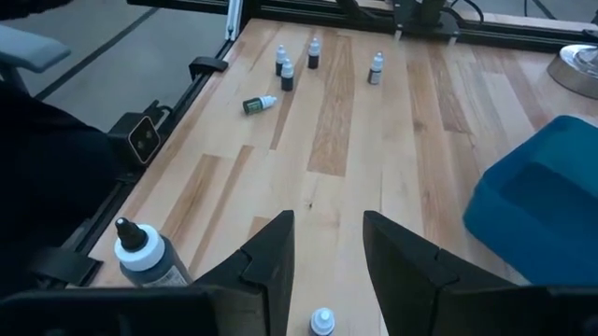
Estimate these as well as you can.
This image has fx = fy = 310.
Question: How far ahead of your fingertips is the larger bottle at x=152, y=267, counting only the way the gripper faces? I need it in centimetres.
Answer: 6.7cm.

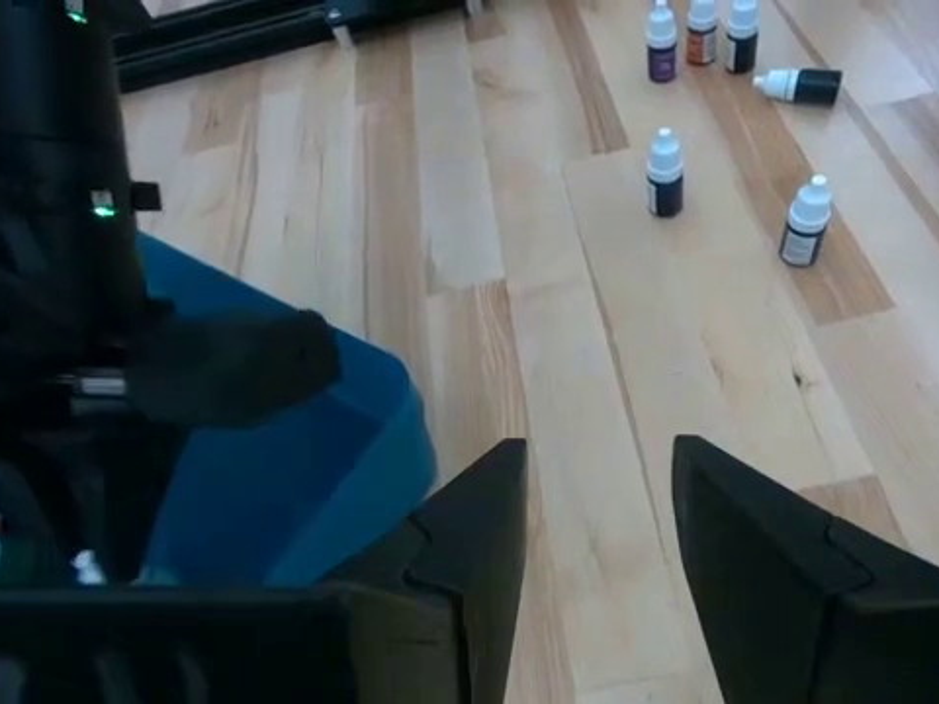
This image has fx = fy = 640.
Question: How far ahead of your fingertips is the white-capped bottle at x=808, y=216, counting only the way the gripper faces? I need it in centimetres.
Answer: 19.6cm.

